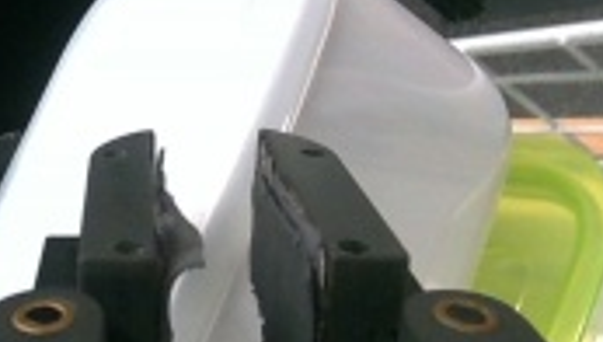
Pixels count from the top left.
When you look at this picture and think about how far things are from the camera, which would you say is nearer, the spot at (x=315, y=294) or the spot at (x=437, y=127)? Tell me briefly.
The spot at (x=315, y=294) is nearer.
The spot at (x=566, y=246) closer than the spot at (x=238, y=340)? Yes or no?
no
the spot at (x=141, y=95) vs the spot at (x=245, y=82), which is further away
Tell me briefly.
The spot at (x=141, y=95), by depth.
